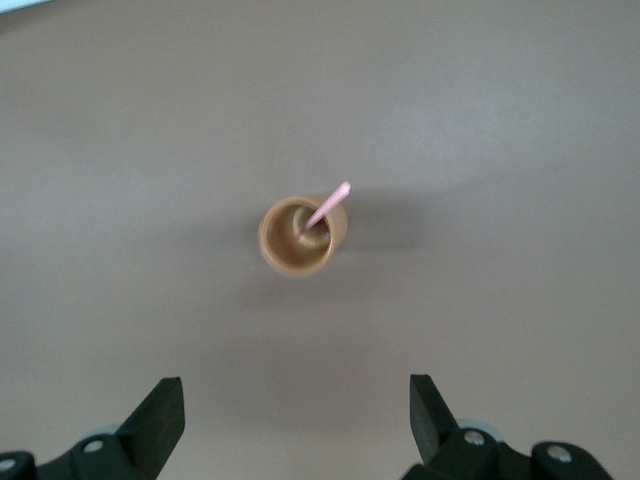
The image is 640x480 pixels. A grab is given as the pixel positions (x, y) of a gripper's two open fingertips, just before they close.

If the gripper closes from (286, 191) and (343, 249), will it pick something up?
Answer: Yes

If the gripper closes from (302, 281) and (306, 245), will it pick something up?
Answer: Yes

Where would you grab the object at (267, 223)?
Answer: [[285, 194], [337, 255]]

